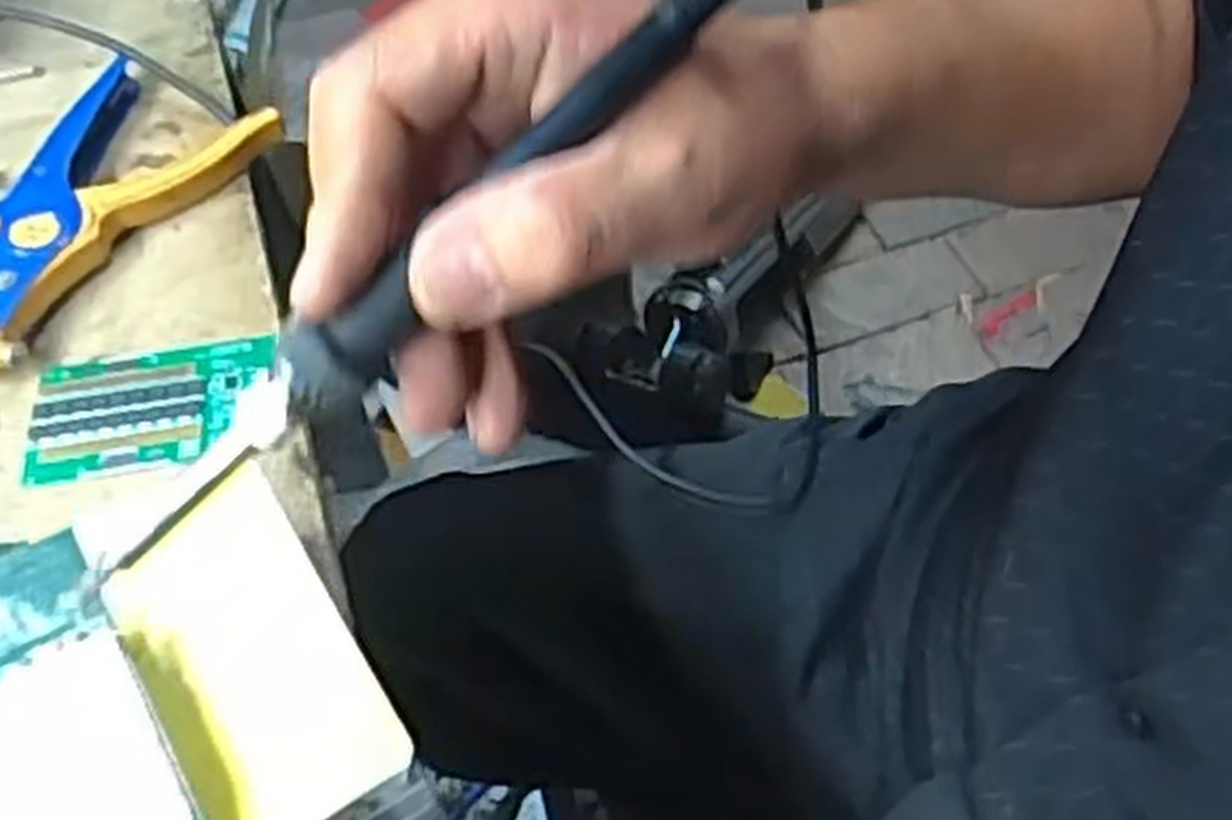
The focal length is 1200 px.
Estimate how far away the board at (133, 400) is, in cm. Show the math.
Edge pixels: (32, 403), (271, 366)
Physical span: about 9.1 cm
Apparent span = sqrt((271 - 32)^2 + (403 - 366)^2) = 242 px
Depth = focal length * physical span / apparent span = 1200 * 9.1 / 242 = 45.1 cm
